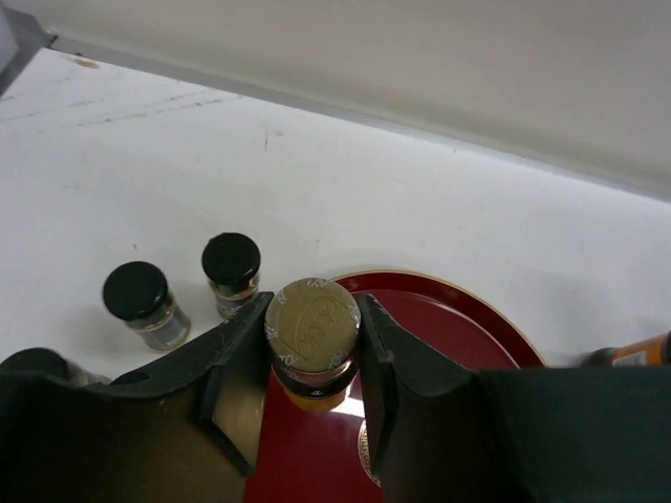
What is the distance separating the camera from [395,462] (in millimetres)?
71

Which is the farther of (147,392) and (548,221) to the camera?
(548,221)

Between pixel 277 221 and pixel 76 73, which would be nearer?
pixel 277 221

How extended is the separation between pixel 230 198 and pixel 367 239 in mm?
149

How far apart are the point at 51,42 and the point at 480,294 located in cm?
58.1

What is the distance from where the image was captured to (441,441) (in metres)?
0.05

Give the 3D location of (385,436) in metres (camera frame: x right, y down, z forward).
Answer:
(0.011, 0.034, 0.078)

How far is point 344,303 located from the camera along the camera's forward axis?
120 millimetres

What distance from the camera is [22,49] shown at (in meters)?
0.48

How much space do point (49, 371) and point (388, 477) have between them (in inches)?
9.23

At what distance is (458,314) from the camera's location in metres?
0.40

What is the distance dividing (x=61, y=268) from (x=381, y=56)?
0.38m

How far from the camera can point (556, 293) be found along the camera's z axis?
16.97 inches

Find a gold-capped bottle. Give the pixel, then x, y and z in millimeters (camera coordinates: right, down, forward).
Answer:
(311, 325), at (-5, 20, 118)

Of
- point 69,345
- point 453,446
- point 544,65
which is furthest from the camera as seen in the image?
point 544,65

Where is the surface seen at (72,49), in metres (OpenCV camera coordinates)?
(-0.309, -0.252, 0.490)

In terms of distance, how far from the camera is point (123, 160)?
1.406ft

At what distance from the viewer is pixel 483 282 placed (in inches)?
16.72
